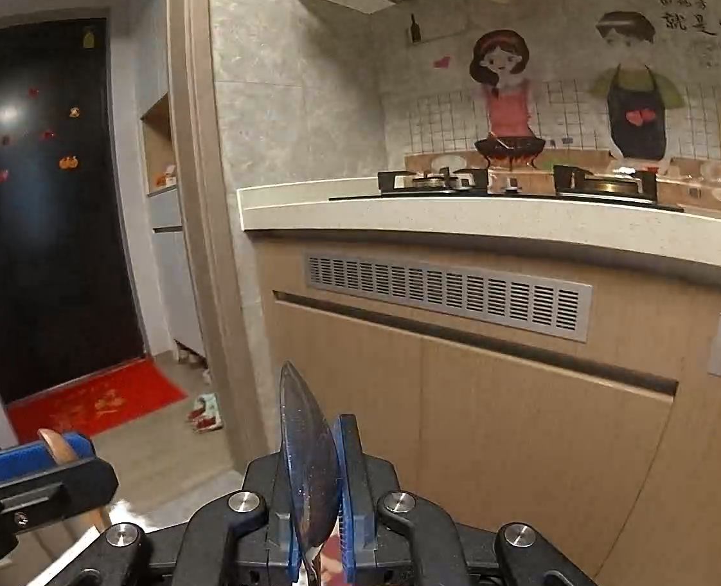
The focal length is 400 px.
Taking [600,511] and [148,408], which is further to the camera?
[148,408]

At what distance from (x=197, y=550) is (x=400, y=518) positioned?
4.4 cm

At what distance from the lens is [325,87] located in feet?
3.65

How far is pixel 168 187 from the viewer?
1766 millimetres

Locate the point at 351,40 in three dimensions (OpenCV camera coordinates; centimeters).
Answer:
(-0.6, -86.7, 116.5)

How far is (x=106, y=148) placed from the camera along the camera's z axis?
1834 millimetres

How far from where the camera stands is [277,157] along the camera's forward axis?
1.02 metres

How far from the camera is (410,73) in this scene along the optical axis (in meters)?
1.19

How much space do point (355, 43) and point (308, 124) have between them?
0.41m

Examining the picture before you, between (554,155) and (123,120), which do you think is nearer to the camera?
(554,155)

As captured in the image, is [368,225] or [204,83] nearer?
[368,225]

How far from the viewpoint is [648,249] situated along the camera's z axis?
1.265 feet

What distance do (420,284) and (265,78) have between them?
2.395 feet

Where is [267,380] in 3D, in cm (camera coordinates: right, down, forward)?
(-26.4, 24.8, 108.6)

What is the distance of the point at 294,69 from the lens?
3.341ft

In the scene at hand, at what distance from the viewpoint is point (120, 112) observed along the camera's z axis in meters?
1.77

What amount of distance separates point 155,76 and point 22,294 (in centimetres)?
138.6

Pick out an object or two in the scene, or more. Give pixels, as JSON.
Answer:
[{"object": "metal spoon", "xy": [310, 463]}]
